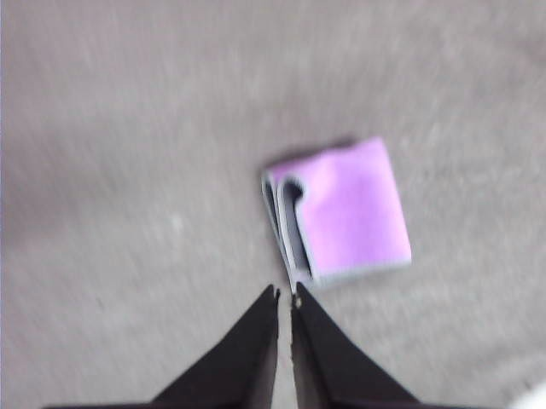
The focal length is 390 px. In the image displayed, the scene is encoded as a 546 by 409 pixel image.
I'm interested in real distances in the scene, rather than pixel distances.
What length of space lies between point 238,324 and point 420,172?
0.371 m

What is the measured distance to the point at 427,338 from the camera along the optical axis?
394 millimetres

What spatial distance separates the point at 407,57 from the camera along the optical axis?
1.465 ft

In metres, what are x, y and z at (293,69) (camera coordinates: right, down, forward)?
(0.009, -0.138, 0.399)

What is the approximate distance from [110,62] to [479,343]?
45.6cm

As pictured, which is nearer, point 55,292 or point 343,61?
point 55,292

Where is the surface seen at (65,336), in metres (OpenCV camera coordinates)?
(-0.167, 0.102, 0.298)

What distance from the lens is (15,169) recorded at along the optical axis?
30.7cm

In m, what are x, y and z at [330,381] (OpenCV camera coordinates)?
(0.009, 0.034, 0.074)

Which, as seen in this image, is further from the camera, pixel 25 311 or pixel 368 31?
pixel 368 31

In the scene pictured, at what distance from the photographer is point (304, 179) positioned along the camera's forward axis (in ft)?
1.069

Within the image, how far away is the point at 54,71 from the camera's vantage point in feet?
1.076

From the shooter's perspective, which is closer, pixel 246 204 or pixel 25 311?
pixel 25 311

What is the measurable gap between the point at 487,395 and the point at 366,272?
0.185 metres

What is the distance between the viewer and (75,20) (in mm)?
340

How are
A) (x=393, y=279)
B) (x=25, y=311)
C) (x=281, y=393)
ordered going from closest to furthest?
(x=25, y=311)
(x=281, y=393)
(x=393, y=279)

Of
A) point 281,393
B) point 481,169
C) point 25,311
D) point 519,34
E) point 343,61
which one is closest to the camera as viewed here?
point 25,311

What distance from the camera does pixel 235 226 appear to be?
35.4cm

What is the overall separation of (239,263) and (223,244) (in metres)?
0.022

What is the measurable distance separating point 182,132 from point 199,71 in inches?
2.50

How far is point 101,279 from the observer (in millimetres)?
312

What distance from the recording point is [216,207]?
0.351m

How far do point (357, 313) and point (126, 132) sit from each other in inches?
10.60
